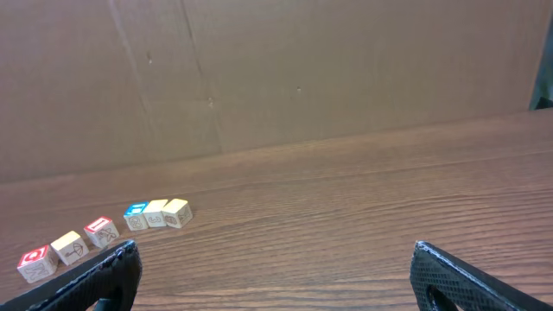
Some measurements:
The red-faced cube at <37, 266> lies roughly 42.9 cm from the fingertips.
